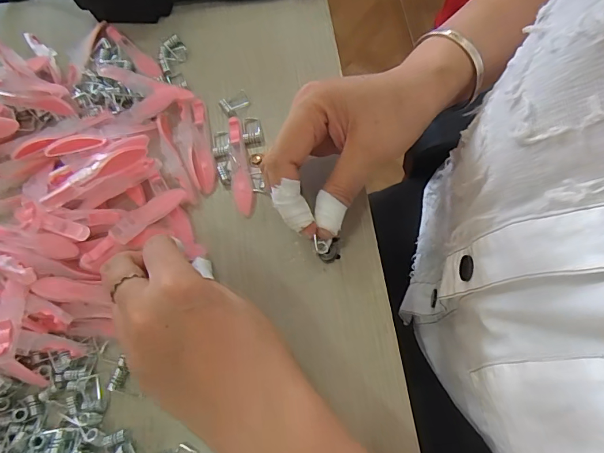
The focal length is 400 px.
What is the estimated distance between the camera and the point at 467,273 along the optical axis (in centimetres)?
21.9

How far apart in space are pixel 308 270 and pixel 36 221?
0.628 ft

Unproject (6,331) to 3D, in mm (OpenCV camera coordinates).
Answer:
(-179, 63, 249)

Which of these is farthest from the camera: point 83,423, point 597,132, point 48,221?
point 48,221

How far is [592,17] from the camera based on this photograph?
0.163 m

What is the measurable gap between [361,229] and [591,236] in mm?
139

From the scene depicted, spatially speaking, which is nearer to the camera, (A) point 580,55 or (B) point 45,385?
(A) point 580,55

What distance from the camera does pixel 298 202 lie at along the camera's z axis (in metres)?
0.219

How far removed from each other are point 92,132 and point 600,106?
12.14 inches

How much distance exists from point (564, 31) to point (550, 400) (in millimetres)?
156

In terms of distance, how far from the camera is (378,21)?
1.255m

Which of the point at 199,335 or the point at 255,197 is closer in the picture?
the point at 199,335

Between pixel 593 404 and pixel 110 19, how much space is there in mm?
437

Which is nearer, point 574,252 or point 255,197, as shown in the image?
point 574,252

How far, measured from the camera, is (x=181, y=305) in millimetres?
193

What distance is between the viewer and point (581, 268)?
6.26 inches

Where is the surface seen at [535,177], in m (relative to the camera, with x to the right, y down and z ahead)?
(0.107, -0.023, 0.182)

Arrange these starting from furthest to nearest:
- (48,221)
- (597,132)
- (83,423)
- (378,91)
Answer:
(48,221)
(83,423)
(378,91)
(597,132)

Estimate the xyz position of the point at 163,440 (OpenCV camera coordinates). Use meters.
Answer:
(-0.084, 0.130, 0.249)

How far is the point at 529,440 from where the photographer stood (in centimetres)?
16.5

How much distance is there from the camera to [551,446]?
0.153 m

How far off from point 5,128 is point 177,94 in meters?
0.136

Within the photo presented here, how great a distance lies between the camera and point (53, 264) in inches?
10.94
